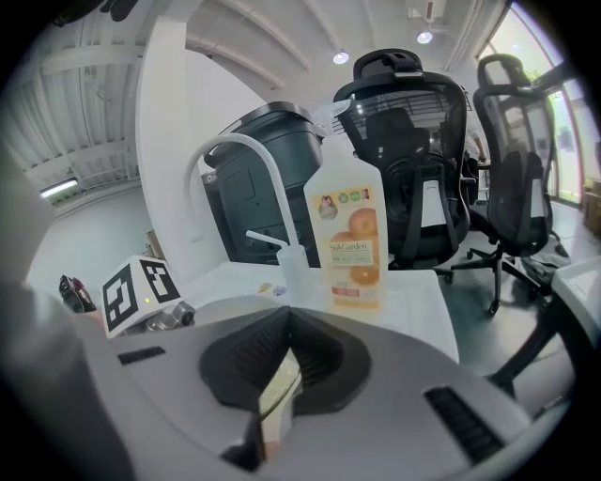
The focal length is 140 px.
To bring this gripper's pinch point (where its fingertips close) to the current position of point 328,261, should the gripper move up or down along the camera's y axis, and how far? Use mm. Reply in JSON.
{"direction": "up", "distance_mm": 22}

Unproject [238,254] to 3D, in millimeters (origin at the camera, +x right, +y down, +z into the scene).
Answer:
(-290, 76, 709)

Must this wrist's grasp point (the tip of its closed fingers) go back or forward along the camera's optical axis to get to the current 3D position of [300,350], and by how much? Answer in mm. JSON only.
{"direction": "back", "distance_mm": 18}

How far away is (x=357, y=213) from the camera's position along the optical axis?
15.3 cm

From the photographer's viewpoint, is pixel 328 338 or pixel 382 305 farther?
pixel 382 305

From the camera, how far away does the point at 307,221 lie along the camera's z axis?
50.7cm

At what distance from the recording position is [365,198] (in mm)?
143

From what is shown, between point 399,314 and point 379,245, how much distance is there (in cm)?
12.6

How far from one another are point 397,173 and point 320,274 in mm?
472

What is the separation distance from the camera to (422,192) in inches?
14.80

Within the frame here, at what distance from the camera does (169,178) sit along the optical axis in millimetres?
432

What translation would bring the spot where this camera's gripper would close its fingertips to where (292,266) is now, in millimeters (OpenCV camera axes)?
(4, -4, 150)

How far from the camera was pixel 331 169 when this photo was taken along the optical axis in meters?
0.157

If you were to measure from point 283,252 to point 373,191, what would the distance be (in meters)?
0.184

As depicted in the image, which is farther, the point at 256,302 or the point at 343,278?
the point at 256,302

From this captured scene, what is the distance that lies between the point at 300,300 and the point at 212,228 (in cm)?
52.8

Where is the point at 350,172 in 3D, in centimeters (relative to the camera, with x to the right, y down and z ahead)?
(6.4, -7.5, 14.4)

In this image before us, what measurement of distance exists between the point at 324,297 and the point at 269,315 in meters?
0.203

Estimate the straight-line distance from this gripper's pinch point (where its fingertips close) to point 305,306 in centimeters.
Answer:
18.1

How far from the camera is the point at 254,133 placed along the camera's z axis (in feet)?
1.489

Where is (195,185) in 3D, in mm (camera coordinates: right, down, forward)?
(-430, -238, 529)

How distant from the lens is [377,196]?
0.450 feet

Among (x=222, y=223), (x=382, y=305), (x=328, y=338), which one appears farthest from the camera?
(x=222, y=223)

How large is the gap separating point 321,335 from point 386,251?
0.446 feet

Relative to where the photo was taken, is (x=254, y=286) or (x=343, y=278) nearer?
(x=343, y=278)

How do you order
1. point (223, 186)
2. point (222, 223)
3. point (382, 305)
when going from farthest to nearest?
point (222, 223) > point (223, 186) > point (382, 305)

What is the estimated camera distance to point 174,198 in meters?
0.455
